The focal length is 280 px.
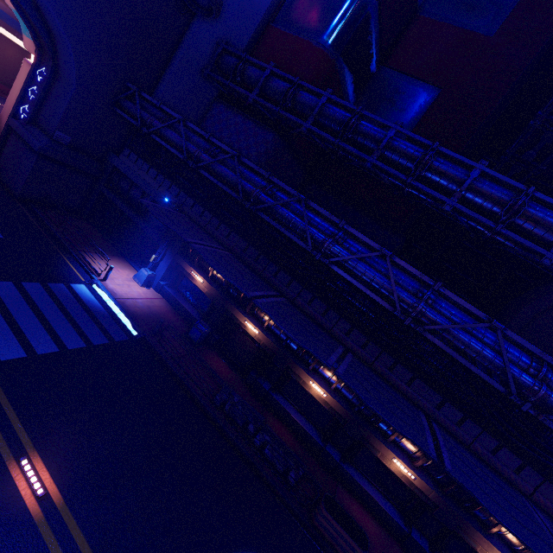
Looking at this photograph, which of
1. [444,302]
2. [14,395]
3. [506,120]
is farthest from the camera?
[506,120]

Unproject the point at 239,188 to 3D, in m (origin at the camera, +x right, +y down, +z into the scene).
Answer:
(-2.06, -4.92, 15.52)

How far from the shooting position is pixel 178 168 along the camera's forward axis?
19453 millimetres

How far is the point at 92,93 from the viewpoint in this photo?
1889 cm

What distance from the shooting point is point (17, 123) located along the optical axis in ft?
62.6

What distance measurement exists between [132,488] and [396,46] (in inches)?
1437

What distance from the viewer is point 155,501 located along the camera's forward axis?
8516 mm

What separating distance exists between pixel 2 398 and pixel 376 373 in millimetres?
14088

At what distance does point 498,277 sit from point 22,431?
3698cm

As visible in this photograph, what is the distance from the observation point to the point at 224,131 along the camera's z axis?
2211cm

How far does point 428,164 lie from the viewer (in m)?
15.2

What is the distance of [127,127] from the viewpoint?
21.9m

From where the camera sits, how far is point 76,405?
31.2 ft

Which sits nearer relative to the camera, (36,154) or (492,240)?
(492,240)

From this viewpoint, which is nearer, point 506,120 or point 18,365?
point 18,365

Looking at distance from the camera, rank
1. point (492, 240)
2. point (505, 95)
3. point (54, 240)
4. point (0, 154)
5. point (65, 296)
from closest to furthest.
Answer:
1. point (65, 296)
2. point (492, 240)
3. point (54, 240)
4. point (0, 154)
5. point (505, 95)

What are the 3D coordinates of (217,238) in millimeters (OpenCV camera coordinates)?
(-3783, -2402, 17672)

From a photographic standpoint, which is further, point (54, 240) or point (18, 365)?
point (54, 240)

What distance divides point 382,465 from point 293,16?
3105 centimetres

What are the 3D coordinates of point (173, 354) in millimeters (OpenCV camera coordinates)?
(-5462, 4136, 14625)

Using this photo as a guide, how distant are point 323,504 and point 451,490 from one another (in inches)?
243

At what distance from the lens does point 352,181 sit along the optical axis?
87.2ft

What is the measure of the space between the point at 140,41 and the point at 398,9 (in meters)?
20.8
